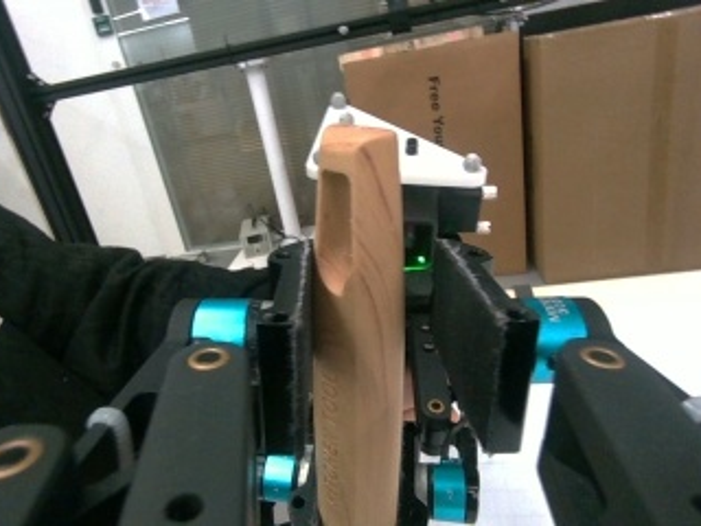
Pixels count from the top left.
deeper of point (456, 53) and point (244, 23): point (244, 23)
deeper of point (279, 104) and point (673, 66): point (279, 104)
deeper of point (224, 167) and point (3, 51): point (224, 167)
